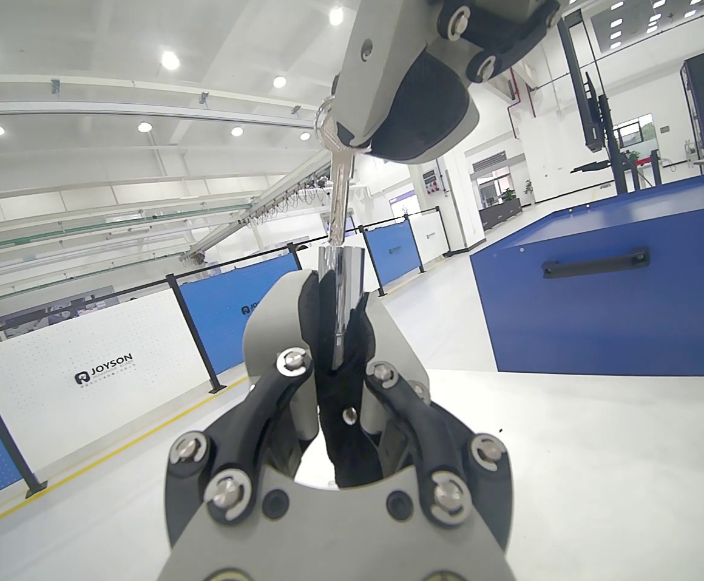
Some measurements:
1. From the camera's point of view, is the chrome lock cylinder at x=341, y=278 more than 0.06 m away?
yes
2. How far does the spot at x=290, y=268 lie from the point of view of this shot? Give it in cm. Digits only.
380.4
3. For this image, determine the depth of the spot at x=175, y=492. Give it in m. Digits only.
0.061
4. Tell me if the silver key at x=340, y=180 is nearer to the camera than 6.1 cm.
no
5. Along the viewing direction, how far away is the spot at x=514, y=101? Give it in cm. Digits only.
658.5
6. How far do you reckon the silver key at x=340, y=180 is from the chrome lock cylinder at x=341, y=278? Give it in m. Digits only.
0.041
